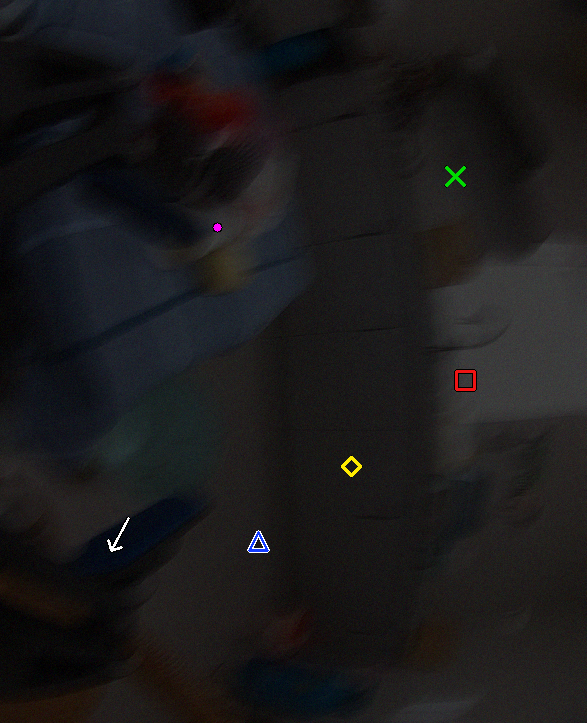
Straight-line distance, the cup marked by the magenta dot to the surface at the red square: 5.6 feet.
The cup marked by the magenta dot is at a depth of 1.0 feet.
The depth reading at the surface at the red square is 5.2 feet.
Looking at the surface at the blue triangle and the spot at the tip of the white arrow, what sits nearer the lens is the spot at the tip of the white arrow.
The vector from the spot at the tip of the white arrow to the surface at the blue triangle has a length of 4.8 feet.
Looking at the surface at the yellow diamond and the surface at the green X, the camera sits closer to the surface at the yellow diamond.
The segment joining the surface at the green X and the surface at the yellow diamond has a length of 6.2 feet.
